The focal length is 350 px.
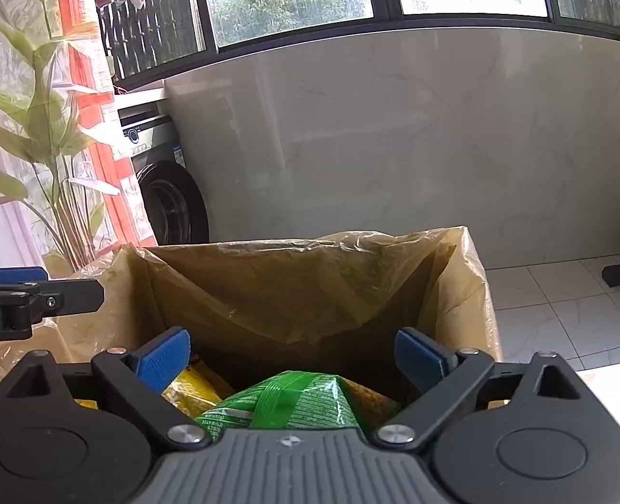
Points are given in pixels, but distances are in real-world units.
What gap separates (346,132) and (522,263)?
3.113 feet

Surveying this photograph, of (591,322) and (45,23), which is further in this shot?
(591,322)

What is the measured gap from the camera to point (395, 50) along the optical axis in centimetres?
108.8

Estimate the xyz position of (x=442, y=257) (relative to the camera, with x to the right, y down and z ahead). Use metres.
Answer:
(0.082, 0.004, 0.212)

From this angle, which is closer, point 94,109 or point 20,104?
point 20,104

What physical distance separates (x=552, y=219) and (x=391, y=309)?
1420 mm

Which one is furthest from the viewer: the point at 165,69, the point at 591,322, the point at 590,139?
the point at 165,69

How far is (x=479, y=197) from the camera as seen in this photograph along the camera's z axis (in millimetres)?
1283

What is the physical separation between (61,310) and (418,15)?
4.829ft

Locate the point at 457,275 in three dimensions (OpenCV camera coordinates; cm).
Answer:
(8.2, 1.3, 18.6)

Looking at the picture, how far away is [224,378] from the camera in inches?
12.34

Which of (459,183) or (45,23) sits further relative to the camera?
(459,183)

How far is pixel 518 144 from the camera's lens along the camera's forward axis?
1.156 meters

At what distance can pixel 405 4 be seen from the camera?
1115 mm

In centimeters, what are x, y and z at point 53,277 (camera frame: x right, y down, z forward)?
(-46.0, 4.9, 52.3)

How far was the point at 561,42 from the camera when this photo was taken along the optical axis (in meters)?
0.928

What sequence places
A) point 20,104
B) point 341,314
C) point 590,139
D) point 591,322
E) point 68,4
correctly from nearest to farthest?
point 341,314 < point 20,104 < point 68,4 < point 591,322 < point 590,139

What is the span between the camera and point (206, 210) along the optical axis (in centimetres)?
147.1

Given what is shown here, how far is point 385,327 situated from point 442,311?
0.067 metres

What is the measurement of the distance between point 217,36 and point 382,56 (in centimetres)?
69.5

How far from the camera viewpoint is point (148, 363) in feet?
0.311

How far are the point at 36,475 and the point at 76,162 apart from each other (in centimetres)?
69.5

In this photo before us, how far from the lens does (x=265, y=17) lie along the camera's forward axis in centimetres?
121.1
